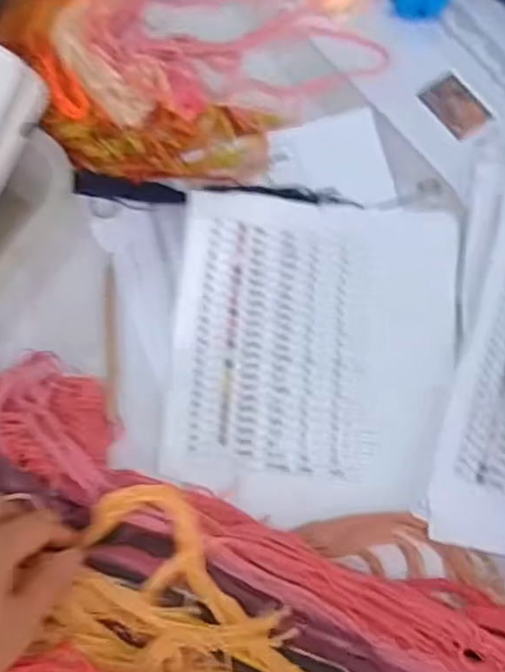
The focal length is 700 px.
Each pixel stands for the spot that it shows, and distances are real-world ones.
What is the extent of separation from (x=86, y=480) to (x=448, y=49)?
45.8cm

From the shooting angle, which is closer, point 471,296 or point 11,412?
point 11,412

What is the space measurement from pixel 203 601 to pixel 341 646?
94 millimetres

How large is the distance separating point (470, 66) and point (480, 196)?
0.431ft

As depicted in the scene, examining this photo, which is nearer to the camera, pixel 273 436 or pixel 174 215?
pixel 273 436

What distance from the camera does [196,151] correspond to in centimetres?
56.6

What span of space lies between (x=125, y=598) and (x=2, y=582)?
0.083 m

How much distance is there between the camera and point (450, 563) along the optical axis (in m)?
0.483

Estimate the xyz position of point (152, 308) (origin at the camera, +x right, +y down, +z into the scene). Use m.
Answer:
(-0.075, -0.019, 0.527)

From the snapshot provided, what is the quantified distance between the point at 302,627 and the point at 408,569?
0.089 meters

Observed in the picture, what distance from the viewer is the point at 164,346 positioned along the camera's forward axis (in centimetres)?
51.8

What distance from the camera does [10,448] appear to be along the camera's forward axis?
450mm

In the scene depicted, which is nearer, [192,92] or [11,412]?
[11,412]

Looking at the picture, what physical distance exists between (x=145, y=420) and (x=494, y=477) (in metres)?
0.250

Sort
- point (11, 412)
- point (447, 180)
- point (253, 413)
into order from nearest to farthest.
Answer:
point (11, 412)
point (253, 413)
point (447, 180)

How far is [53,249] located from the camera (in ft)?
1.707

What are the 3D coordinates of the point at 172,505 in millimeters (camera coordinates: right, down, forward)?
(-53, 112, 451)

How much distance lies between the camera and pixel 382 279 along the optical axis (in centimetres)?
54.5

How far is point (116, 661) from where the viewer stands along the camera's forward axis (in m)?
0.409

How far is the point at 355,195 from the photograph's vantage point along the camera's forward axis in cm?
57.2

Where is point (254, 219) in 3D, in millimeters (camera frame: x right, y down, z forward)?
(0, -87, 547)

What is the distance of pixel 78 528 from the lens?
1.522ft

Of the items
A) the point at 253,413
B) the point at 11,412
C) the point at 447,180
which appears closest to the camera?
the point at 11,412
